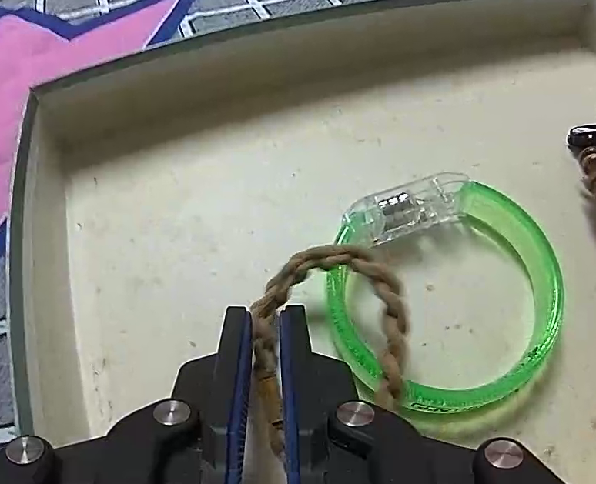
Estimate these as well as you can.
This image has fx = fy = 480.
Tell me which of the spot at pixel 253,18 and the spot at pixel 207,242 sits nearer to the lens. The spot at pixel 207,242
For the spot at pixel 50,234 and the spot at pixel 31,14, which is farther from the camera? The spot at pixel 31,14
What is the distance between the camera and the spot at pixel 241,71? 0.180 meters
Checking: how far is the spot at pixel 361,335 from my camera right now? 0.139 meters
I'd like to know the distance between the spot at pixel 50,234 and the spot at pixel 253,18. 0.162 meters
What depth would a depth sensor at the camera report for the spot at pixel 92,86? 0.164 meters
